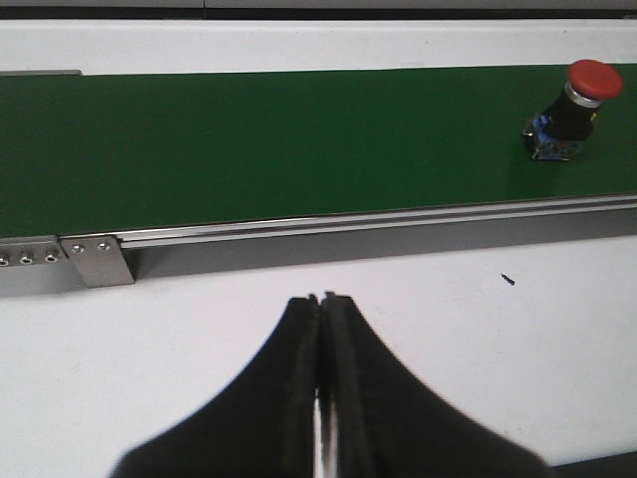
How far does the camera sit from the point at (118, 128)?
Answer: Its depth is about 0.365 metres.
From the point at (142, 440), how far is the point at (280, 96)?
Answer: Somewhere around 0.270 metres.
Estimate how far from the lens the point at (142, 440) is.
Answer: Somewhere near 0.313 metres.
